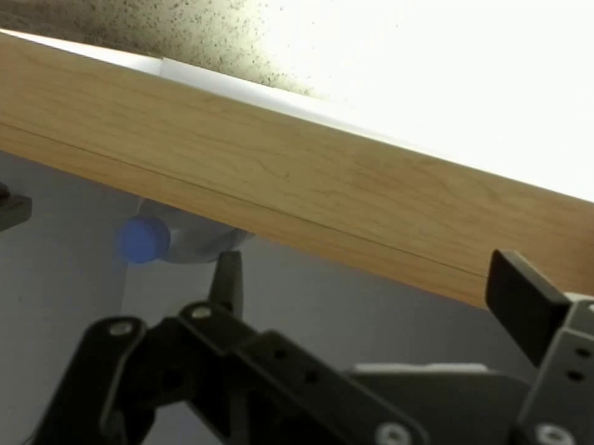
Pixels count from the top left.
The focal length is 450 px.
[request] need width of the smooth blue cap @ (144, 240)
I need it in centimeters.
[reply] ~3.3 centimeters
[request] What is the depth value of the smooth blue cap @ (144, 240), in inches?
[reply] ~11.6 inches
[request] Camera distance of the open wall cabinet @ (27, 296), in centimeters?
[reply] ~42.1 centimeters
